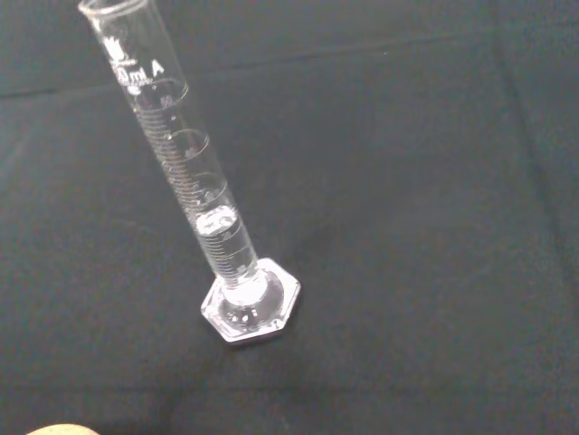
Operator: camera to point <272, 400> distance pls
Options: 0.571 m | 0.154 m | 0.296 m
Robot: 0.296 m
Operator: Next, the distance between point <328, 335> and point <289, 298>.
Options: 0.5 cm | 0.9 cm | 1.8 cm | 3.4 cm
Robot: 3.4 cm
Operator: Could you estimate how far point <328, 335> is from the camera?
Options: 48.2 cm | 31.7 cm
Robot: 31.7 cm
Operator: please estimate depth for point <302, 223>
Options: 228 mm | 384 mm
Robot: 384 mm
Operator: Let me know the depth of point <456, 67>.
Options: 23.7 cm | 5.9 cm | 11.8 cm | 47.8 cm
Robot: 47.8 cm
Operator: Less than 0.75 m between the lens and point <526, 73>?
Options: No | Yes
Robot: Yes
